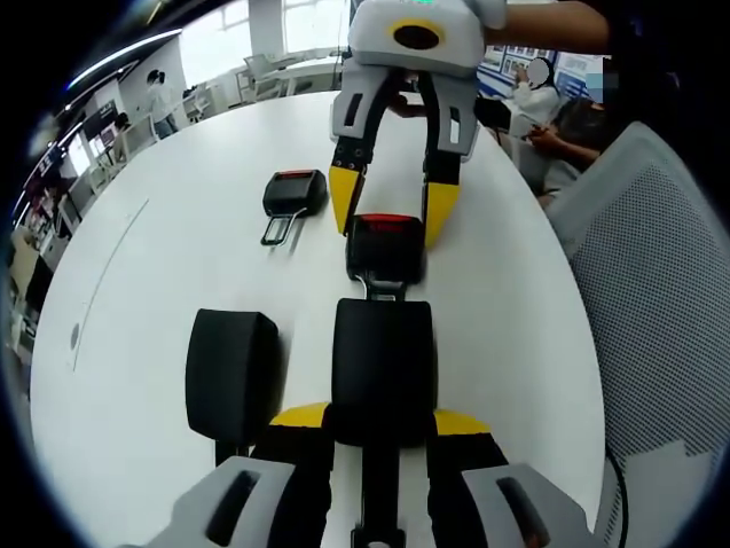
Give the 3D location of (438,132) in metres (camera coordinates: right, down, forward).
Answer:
(0.047, -0.096, 0.137)

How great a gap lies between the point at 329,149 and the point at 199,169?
0.696 feet

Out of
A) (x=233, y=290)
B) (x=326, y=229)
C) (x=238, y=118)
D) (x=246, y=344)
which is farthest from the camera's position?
(x=238, y=118)

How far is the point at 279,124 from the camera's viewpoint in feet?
1.18

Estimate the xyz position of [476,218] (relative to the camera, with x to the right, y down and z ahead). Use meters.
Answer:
(0.102, -0.053, 0.204)

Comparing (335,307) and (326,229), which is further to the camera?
(326,229)

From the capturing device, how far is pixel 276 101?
485 mm

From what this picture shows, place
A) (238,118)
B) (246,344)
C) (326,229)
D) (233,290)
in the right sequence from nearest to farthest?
(246,344) < (233,290) < (326,229) < (238,118)

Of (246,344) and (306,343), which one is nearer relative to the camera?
(246,344)

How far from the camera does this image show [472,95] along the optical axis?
12.2 cm

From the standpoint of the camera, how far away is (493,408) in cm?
11.6

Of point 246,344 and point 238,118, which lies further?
point 238,118

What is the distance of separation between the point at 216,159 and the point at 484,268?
39.4cm

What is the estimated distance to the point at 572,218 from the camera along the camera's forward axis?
18.7 cm

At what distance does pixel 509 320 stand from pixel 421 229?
0.295ft

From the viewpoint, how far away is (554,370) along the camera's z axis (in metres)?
0.12

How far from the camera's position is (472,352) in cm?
13.7

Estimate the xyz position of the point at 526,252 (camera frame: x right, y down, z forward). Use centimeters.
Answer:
(14.4, -2.2, 18.2)

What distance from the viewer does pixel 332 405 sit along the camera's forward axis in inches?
3.81

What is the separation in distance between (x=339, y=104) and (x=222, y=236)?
0.15 meters

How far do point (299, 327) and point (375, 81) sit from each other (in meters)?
0.17

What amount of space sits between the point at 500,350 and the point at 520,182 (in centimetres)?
22.9

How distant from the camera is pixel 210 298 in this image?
162 millimetres
